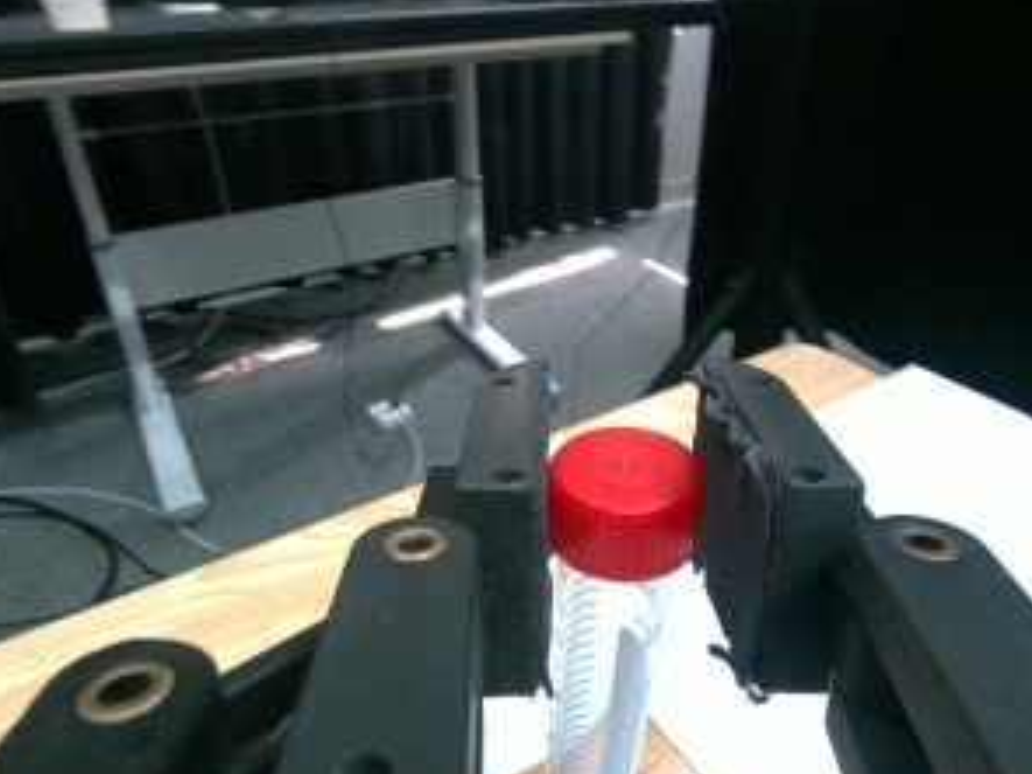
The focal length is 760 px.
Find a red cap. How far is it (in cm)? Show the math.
Location: (627, 474)
Edge pixels: (626, 429), (626, 579)
Size in pixels = 579 - 429 = 150 px
Actual size ≈ 1.8 cm
Distance = focal length × actual size / size in pixels = 760 × 1.8 / 150 = 9.1 cm
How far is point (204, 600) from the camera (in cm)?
38.1
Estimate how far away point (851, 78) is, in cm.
124.9
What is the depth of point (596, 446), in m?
0.09
